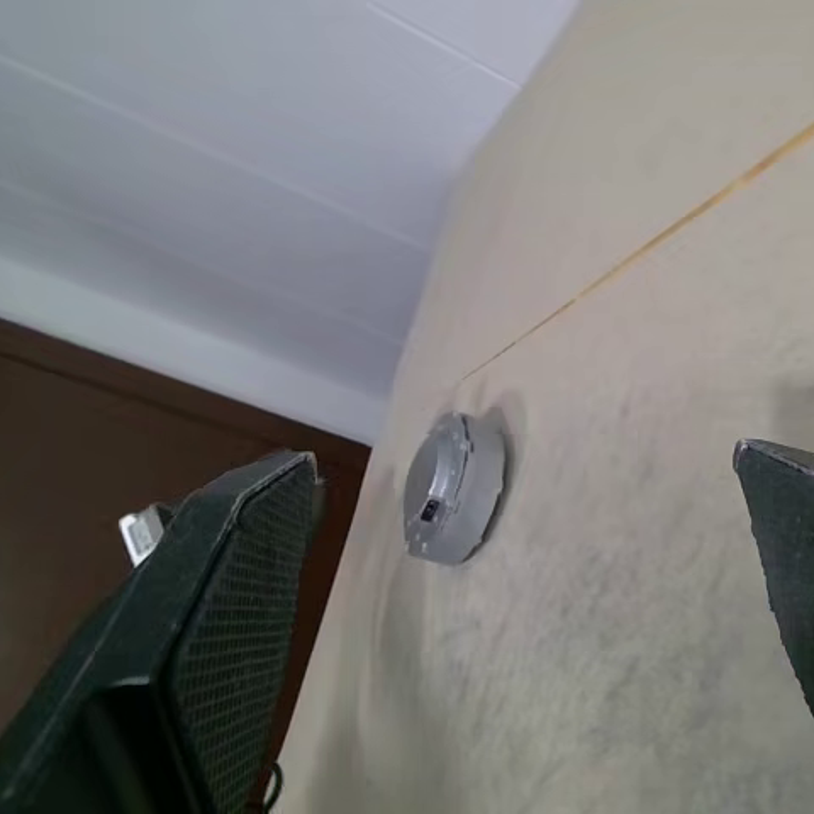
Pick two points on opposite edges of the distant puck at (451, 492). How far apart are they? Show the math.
Real span ≈ 8.8 cm
Edges: (435, 561), (471, 416)
Span in pixels = sqrt((471 - 435)^2 + (561 - 416)^2) = 149 px
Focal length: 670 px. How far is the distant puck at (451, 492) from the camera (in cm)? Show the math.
Depth = focal length * real span / span in pixels = 670 * 8.8 / 149 = 39.6 cm
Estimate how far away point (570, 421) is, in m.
0.335
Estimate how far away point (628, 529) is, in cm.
25.5
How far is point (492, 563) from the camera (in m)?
0.368
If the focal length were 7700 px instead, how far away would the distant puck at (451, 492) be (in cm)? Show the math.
Depth = focal length * real span / span in pixels = 7700 * 8.8 / 149 = 454.8 cm
